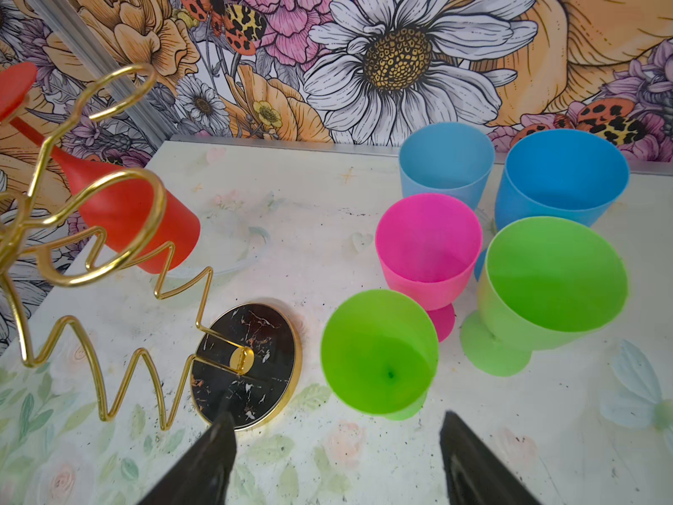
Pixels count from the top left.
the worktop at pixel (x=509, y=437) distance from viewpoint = 281 mm
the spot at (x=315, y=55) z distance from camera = 463 mm
